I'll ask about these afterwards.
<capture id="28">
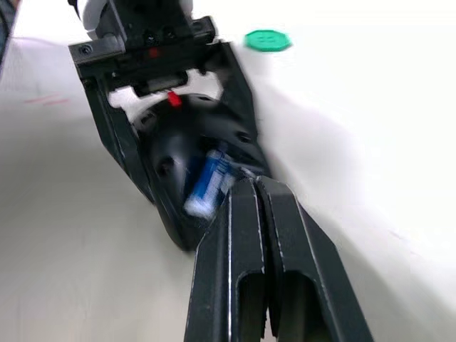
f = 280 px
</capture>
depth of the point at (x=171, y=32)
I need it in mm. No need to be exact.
Maybe 146 mm.
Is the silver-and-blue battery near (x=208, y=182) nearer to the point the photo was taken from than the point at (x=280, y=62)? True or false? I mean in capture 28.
True
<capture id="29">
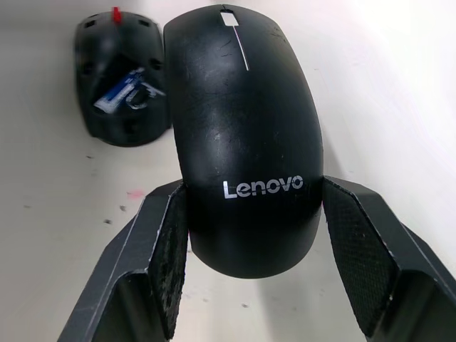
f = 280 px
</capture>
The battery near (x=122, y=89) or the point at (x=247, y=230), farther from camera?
the battery near (x=122, y=89)
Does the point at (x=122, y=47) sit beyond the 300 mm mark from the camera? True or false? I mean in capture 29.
False
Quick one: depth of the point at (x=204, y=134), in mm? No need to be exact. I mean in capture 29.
Looks like 88 mm.
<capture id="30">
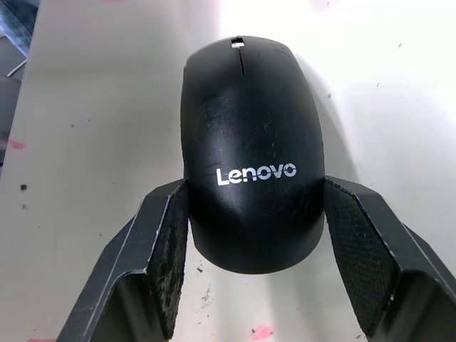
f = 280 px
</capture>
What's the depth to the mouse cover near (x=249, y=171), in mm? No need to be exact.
The camera is 89 mm from the mouse cover near (x=249, y=171).
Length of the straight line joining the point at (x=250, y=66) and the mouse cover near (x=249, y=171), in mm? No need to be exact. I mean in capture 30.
Looks like 44 mm.
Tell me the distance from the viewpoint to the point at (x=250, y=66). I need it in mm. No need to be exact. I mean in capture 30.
Around 107 mm.
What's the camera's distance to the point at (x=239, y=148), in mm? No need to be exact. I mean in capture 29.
Somewhere near 85 mm.
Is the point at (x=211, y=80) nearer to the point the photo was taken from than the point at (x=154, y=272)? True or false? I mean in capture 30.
False
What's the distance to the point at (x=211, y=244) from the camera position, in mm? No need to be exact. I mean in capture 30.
Somewhere near 93 mm.
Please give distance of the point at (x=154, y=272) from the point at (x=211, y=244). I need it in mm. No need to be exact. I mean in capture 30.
That's roughly 36 mm.
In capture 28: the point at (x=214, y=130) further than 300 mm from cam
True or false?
False
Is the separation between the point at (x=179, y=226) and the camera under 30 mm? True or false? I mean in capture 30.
False
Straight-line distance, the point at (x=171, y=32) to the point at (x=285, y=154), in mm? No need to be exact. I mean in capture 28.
Roughly 96 mm in a straight line.
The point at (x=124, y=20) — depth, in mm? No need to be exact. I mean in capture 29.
Somewhere near 192 mm.
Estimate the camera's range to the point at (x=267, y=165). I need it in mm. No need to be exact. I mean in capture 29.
I'd say 85 mm.
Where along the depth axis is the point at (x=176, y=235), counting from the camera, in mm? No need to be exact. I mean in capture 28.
131 mm, roughly.
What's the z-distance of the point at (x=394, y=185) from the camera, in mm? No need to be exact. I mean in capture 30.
The camera is 135 mm from the point at (x=394, y=185).
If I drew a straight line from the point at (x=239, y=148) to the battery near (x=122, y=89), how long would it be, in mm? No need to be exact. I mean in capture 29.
Around 122 mm, point to point.
